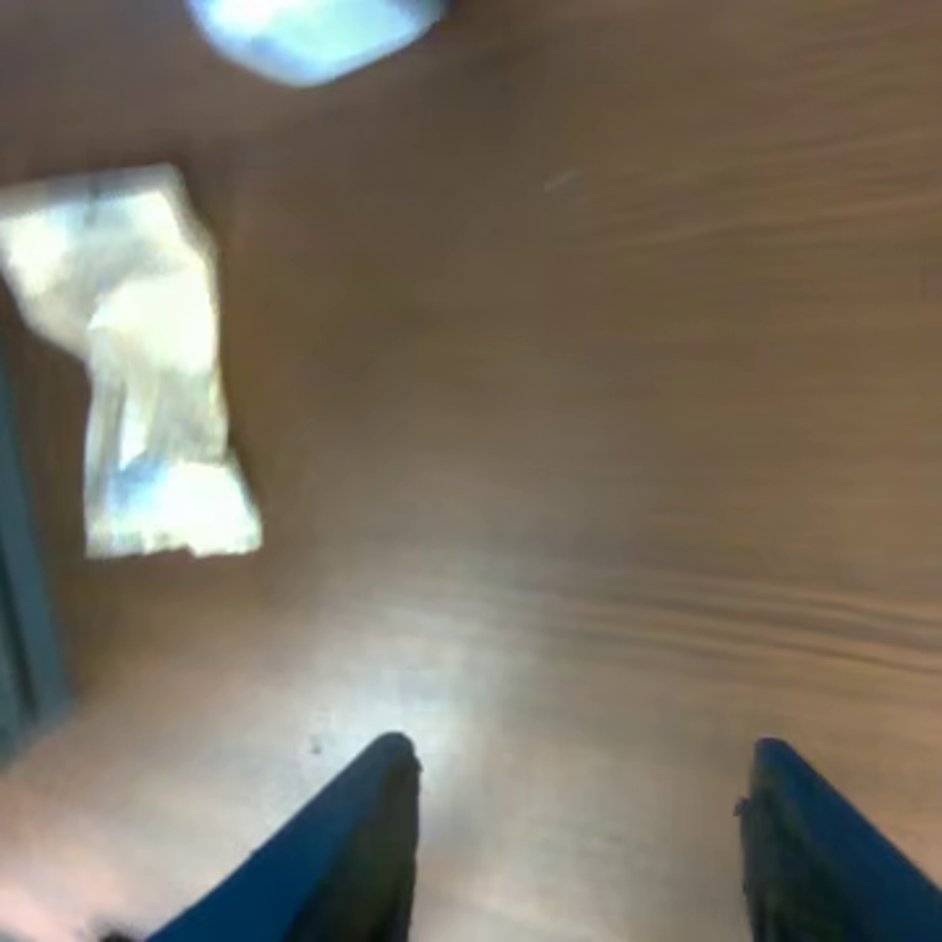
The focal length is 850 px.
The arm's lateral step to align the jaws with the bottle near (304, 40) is 5.0 inches to the left.
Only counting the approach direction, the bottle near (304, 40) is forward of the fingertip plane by 14.2 inches.
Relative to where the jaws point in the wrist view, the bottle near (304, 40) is 3.5 inches up.
